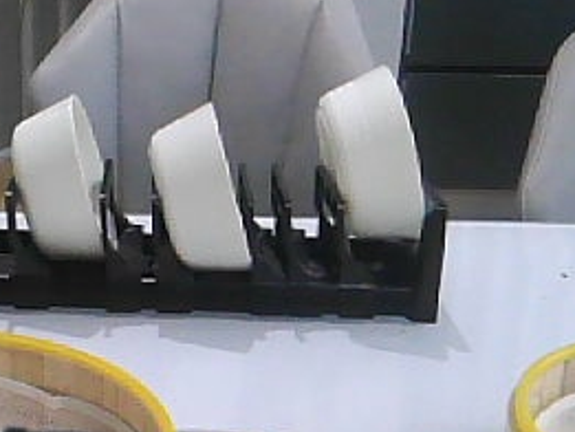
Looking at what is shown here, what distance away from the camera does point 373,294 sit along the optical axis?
2.340 ft

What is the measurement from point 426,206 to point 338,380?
141 millimetres

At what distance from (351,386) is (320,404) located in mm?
31

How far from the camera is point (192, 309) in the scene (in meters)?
0.70

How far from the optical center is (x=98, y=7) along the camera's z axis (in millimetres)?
1523

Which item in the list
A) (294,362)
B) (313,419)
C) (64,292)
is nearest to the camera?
(313,419)

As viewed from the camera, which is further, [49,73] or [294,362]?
[49,73]

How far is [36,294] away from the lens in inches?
27.24

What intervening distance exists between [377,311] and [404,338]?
2.9 centimetres

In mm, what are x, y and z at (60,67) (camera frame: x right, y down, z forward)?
(-308, -203, 1454)

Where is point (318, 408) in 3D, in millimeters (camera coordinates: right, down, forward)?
(17, 105, 590)

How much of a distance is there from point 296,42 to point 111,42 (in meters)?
0.26

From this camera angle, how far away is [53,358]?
19.13 inches

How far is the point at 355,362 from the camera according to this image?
0.65 meters

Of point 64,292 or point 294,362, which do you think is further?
point 64,292

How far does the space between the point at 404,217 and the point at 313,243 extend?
0.325 feet

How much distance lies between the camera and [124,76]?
1.52m

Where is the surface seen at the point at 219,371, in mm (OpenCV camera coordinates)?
(-39, 91, 626)

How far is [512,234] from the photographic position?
920 millimetres

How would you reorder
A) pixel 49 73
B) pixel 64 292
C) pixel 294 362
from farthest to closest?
pixel 49 73, pixel 64 292, pixel 294 362

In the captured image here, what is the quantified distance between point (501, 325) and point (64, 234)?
0.952ft

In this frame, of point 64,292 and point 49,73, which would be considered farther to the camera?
point 49,73

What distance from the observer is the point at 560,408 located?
0.51 metres
